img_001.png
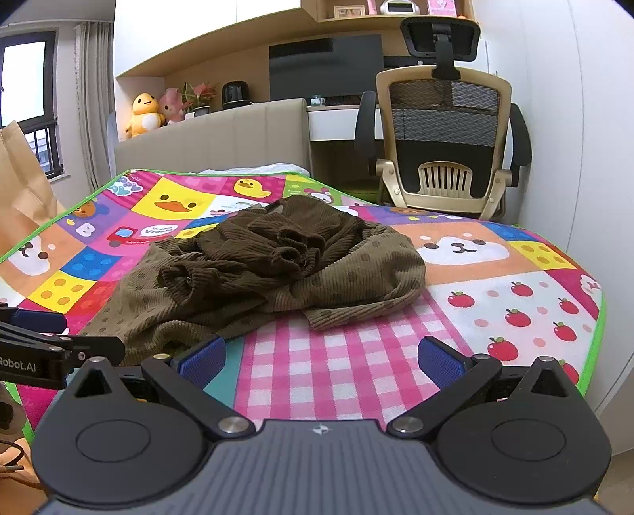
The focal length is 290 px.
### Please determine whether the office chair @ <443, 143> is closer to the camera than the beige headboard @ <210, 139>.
Yes.

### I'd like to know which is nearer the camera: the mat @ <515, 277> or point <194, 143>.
The mat @ <515, 277>.

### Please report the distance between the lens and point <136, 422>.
Approx. 4.9 cm.

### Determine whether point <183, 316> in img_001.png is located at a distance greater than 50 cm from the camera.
No.

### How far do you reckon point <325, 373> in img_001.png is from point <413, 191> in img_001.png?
Approx. 90.4 cm.

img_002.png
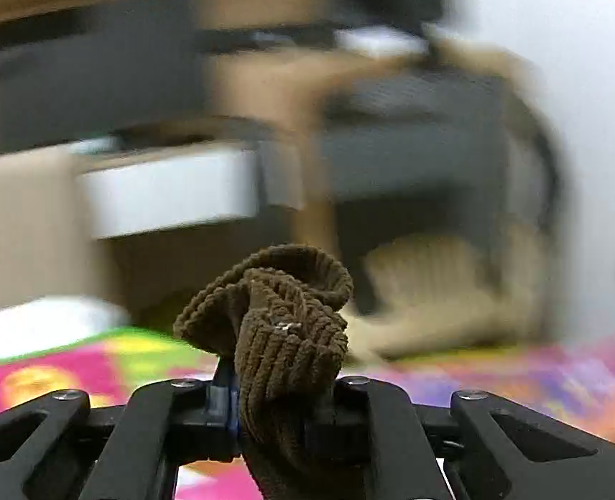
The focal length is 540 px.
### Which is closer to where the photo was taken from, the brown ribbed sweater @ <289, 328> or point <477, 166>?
The brown ribbed sweater @ <289, 328>.

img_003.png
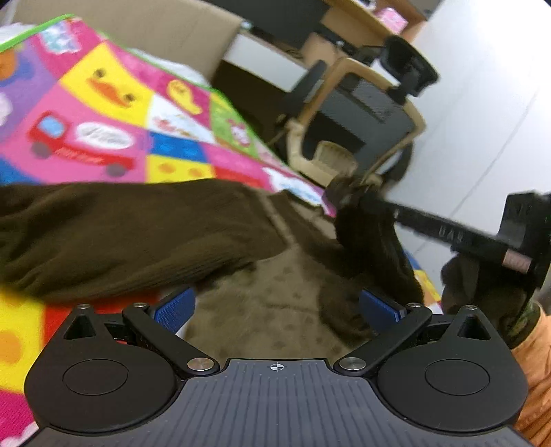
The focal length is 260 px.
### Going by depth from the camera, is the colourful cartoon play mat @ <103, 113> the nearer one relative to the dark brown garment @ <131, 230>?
No.

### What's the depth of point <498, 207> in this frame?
Approx. 60.9 cm.

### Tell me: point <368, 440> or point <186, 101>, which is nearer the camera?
Point <368, 440>.

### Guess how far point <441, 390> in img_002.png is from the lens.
Approx. 54.4 cm.

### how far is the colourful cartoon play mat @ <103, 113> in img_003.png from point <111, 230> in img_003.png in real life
Approx. 27.1 cm.

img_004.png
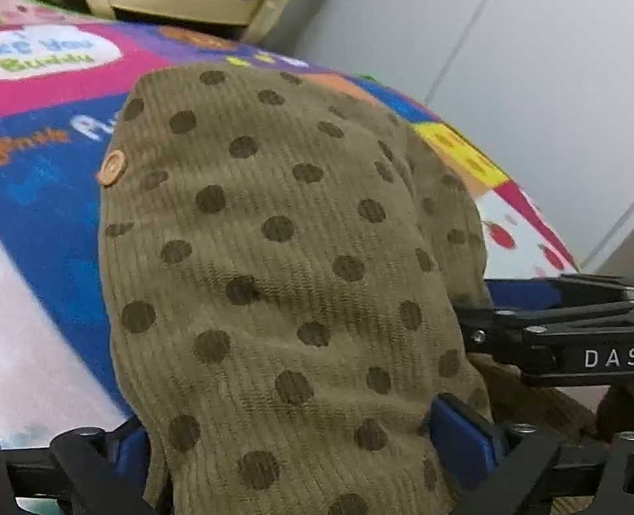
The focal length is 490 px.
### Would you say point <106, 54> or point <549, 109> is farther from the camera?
Point <549, 109>.

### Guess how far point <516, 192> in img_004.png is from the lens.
Approx. 46.4 cm.

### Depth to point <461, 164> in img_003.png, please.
Approx. 78.4 cm.

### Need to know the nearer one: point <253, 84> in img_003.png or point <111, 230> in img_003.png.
Point <111, 230> in img_003.png.

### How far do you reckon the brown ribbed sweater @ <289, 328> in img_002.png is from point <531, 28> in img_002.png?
Approx. 103.7 cm.

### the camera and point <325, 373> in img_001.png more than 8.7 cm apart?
Yes.

